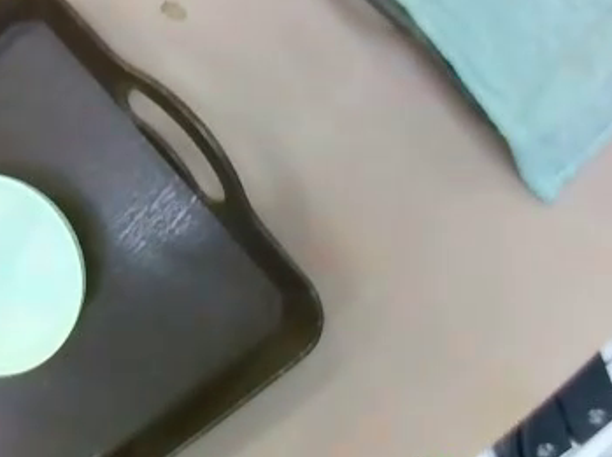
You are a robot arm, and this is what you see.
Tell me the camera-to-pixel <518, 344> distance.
about 16.3 in

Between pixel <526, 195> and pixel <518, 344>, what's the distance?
about 3.9 in

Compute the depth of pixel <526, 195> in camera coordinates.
about 15.7 in

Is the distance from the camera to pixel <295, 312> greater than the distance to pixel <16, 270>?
yes

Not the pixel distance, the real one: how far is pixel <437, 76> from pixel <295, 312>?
about 6.7 in

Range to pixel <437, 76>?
about 15.0 in

